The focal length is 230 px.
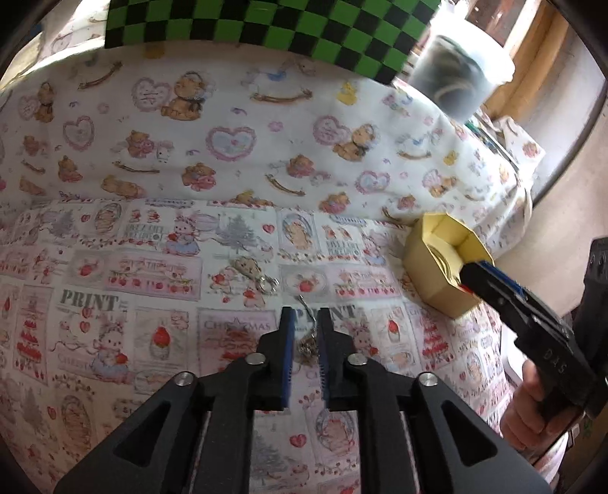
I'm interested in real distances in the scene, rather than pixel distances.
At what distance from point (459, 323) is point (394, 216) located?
0.485 ft

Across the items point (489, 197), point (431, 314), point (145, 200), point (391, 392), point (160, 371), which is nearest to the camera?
point (391, 392)

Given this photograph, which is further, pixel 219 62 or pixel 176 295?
pixel 176 295

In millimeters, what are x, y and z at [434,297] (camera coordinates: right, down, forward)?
(131, 43, 201)

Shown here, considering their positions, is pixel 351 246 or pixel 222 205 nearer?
pixel 222 205

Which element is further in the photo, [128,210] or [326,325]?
[128,210]

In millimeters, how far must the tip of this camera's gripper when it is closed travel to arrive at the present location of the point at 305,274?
57

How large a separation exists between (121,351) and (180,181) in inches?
5.44

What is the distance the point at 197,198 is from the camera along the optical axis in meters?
0.188

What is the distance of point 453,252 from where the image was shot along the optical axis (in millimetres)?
269

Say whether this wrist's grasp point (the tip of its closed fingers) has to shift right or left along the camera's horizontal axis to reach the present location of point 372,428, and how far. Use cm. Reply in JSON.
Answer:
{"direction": "right", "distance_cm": 1.8}

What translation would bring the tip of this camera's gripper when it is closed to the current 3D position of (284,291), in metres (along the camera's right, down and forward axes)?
(-0.013, -0.007, 0.040)

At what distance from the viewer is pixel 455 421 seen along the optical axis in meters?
0.045

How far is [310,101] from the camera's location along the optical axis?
0.133m

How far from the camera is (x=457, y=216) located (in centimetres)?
27.8

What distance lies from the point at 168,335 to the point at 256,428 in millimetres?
79

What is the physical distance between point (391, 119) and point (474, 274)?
131 millimetres

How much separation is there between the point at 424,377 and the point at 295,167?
6.76 inches

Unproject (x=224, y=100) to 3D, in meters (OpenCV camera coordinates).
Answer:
(-0.050, -0.100, 0.122)

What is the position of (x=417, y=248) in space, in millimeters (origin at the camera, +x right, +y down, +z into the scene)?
(115, -6, 214)

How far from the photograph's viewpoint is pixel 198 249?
16.4 centimetres

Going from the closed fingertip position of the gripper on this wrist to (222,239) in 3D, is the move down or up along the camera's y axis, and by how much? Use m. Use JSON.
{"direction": "up", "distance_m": 0.046}

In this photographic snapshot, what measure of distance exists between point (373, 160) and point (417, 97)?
0.231 ft

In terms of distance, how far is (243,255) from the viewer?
17.5 centimetres

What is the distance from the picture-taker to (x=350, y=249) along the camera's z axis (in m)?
0.216

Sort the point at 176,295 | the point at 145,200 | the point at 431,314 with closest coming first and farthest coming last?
the point at 176,295, the point at 145,200, the point at 431,314

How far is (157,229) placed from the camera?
0.158 m
